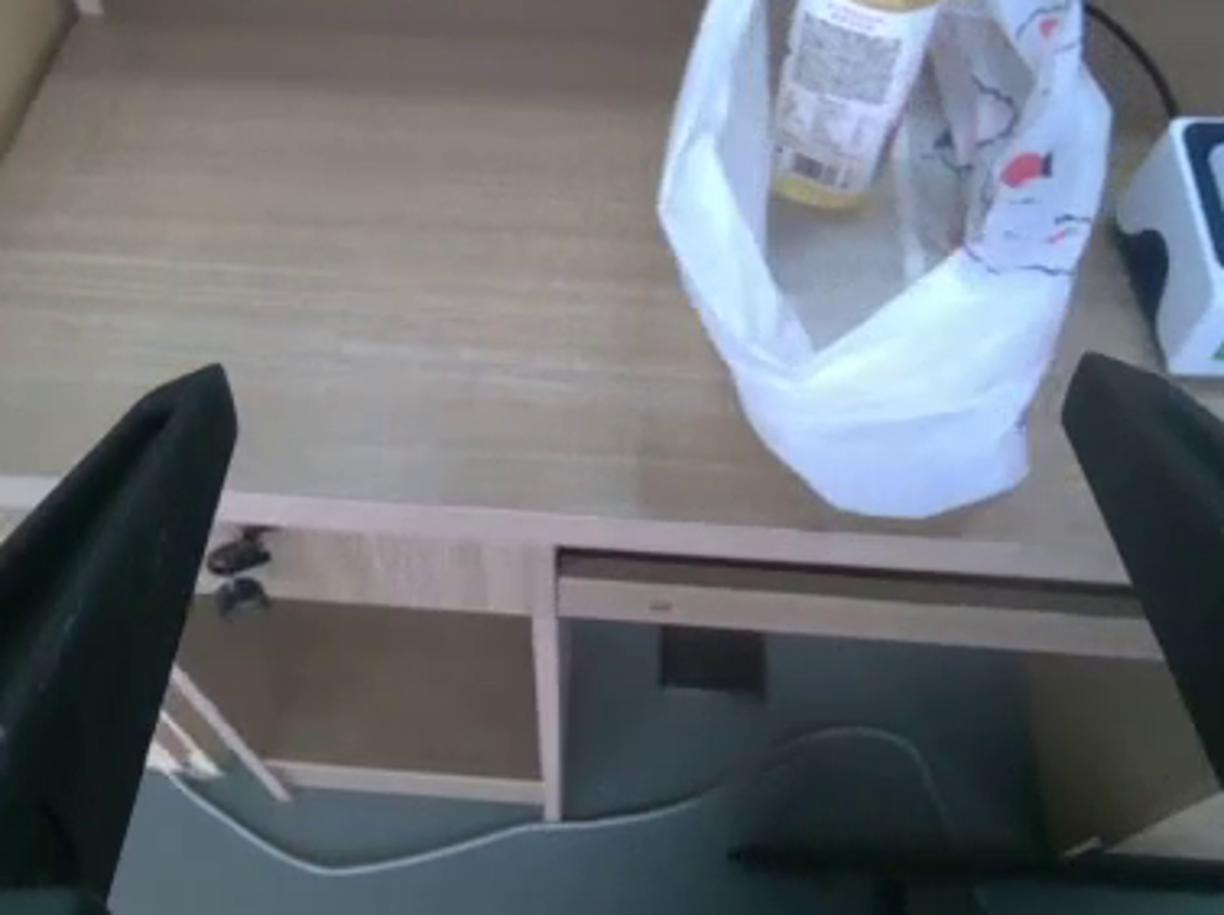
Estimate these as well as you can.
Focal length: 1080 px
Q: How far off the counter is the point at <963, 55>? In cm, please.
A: approx. 3.7 centimetres
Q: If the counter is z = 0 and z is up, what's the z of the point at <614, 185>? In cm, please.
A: approx. 0.0 centimetres
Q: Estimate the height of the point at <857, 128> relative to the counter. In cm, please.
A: approx. 5.8 centimetres
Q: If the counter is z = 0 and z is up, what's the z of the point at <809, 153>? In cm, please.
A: approx. 3.4 centimetres
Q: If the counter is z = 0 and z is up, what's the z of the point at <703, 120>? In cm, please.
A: approx. 11.7 centimetres
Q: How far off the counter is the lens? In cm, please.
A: approx. 41.4 centimetres
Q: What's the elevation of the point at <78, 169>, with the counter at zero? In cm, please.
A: approx. 0.0 centimetres
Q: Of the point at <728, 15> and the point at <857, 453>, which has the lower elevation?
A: the point at <857, 453>
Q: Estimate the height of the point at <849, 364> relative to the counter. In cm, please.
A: approx. 10.3 centimetres
